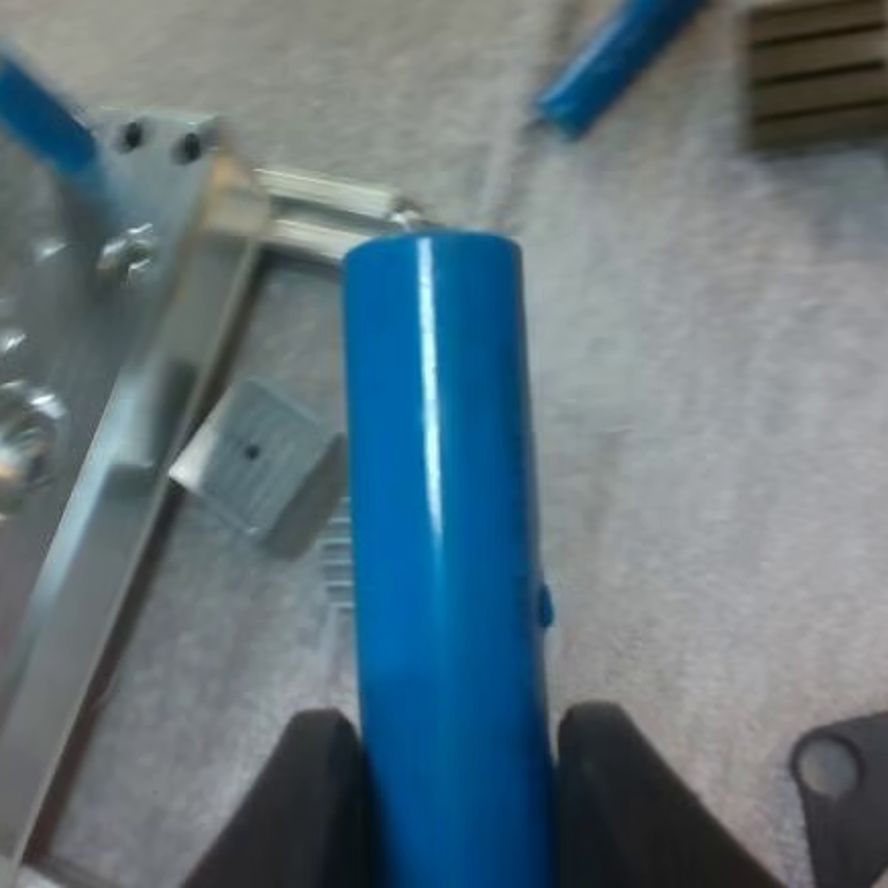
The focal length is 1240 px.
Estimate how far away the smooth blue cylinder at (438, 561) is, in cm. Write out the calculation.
Physical span ≈ 1.5 cm
Edges: (356, 565), (537, 557)
Span in the image = √((537 − 356)² + (565 − 557)²) = 181 px
Depth = focal length × physical span ÷ span in the image = 1240 × 1.5 ÷ 181 = 10.3 cm
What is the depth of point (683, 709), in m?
0.334
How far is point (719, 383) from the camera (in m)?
0.355
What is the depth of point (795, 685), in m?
0.326
